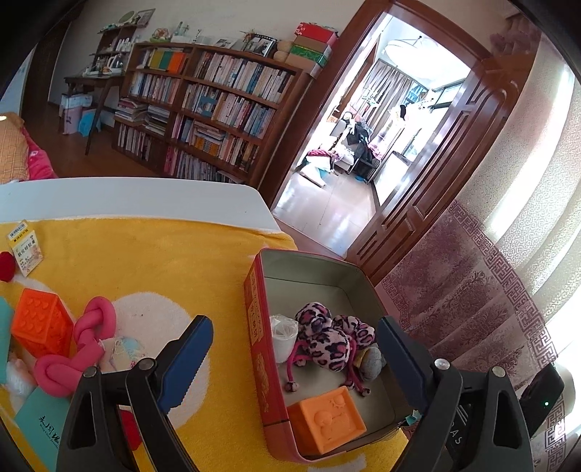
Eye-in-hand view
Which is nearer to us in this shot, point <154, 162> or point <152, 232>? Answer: point <152, 232>
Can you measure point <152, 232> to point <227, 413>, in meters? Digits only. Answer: 0.267
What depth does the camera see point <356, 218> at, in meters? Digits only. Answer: 2.694
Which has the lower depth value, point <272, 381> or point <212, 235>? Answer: point <272, 381>
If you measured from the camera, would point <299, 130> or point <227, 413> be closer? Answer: point <227, 413>
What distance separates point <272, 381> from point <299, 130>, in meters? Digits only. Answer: 1.481
